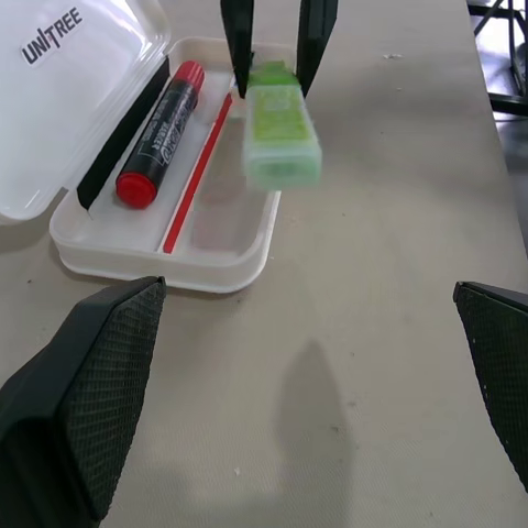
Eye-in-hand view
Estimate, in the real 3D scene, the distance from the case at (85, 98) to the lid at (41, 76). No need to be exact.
2 centimetres.
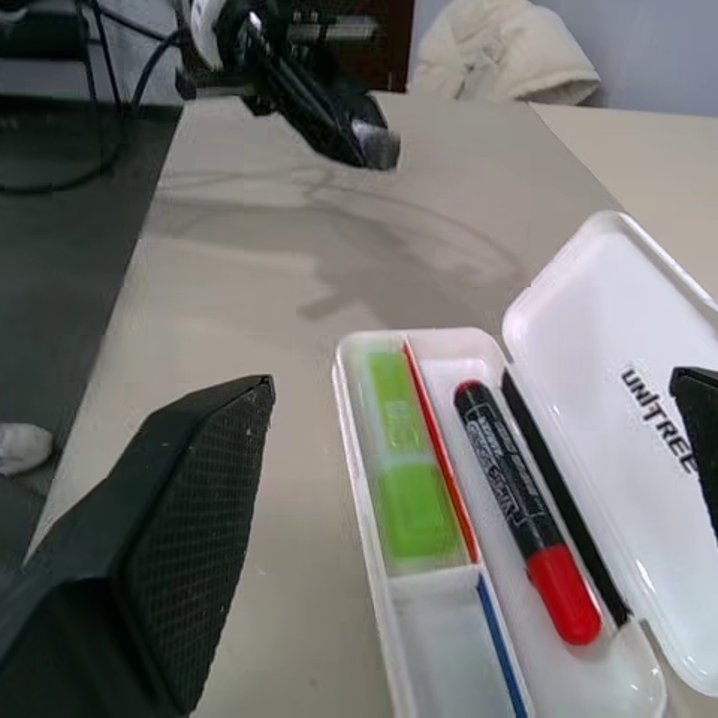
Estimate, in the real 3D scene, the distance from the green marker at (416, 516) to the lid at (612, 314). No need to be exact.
12 centimetres.
